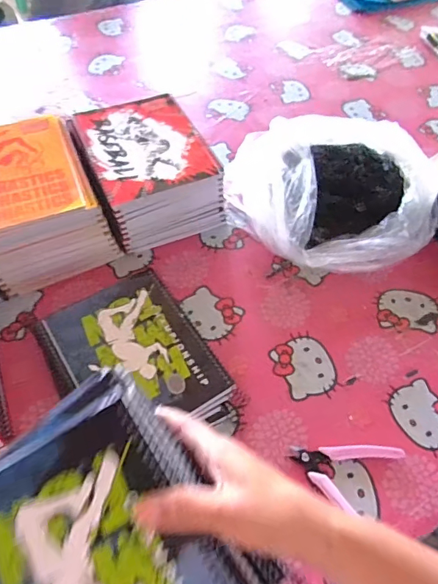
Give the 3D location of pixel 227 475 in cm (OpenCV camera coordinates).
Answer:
(0.6, 11.6, 29.7)

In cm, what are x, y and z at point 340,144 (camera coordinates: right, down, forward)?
(19.7, -23.8, 73.1)

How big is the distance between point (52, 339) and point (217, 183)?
29.6cm

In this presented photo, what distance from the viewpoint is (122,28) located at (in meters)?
1.05

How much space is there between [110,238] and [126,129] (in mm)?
157

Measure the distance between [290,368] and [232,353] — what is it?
0.08 metres

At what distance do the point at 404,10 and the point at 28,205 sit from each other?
1.09 metres

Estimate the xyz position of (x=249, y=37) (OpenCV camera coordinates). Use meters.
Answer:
(0.069, -0.578, 1.032)

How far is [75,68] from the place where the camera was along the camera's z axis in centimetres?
96.0

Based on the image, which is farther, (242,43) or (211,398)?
(242,43)

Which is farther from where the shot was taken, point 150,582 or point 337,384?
point 337,384

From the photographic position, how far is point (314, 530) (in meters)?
0.28

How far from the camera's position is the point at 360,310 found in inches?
24.64

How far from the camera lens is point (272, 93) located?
914mm

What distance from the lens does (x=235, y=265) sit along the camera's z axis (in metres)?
0.66

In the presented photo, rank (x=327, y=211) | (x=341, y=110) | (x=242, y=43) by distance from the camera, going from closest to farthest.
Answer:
(x=327, y=211) < (x=341, y=110) < (x=242, y=43)

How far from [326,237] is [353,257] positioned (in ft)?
0.19

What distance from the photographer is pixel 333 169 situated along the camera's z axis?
702mm

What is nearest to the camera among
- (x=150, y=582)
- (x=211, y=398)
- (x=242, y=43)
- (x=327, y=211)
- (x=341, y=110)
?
(x=150, y=582)

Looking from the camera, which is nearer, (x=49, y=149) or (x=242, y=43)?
(x=49, y=149)

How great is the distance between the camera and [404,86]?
3.067ft

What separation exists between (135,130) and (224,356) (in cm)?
33.9

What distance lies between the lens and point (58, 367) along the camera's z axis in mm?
547
